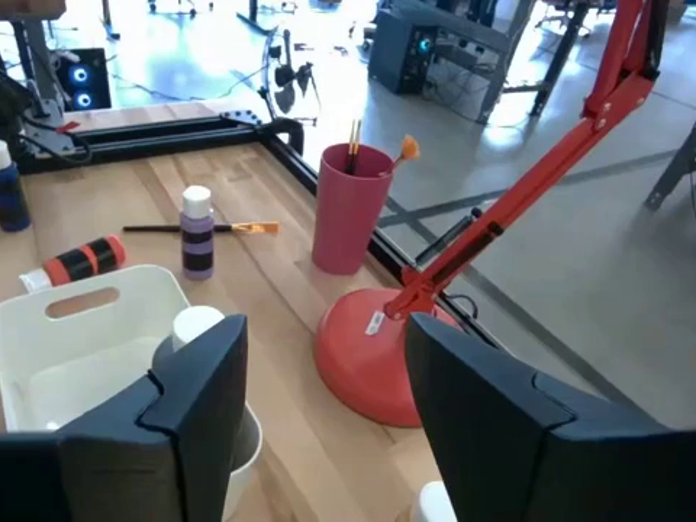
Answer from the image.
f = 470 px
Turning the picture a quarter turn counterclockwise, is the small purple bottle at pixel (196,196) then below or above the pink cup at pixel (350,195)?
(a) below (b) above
(a)
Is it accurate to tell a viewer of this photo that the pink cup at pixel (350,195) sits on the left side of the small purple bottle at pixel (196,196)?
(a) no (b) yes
(a)
